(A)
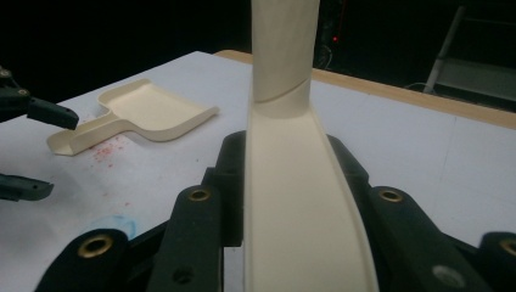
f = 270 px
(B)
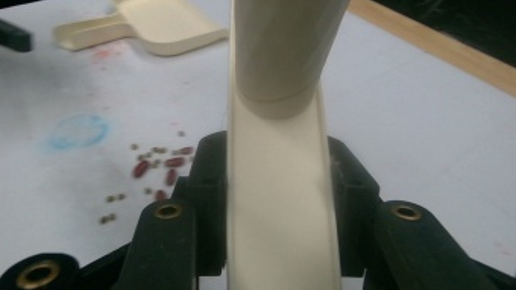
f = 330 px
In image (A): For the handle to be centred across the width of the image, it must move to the right.
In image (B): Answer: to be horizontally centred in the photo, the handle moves right.
